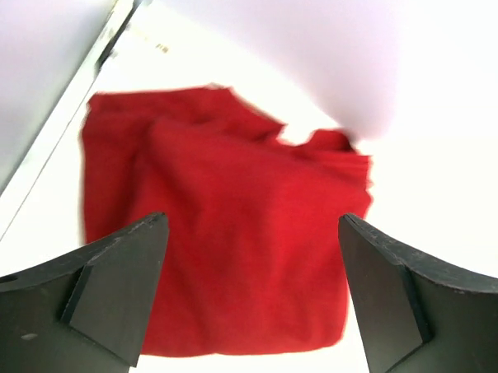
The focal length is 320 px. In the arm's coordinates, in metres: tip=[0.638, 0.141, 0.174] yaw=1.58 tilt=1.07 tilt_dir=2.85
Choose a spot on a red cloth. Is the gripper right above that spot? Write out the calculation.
Red cloth: at (253, 278)
Where the gripper would land: (190, 215)
Gap right in the image ≈ 0.050 m
Gap up in the image ≈ -0.050 m
Image right, in the arm's axes = (cos(yaw), sin(yaw)) = (cos(1.58), sin(1.58)) = (-0.009, 1.000)
Image up, in the arm's axes = (-sin(yaw), cos(yaw)) = (-1.000, -0.009)
Move = gap right × image right + gap up × image up = 0.050 × (-0.009, 1.000) + (-0.050) × (-1.000, -0.009) = (0.050, 0.050) m
Goal = tip + move = (0.638, 0.141) + (0.050, 0.050) = (0.688, 0.191) m
Distance to move = √(0.050² + 0.050²) = 0.071 m
Lined up (within 0.02 m)? 0.071 ≥ 0.02, so no
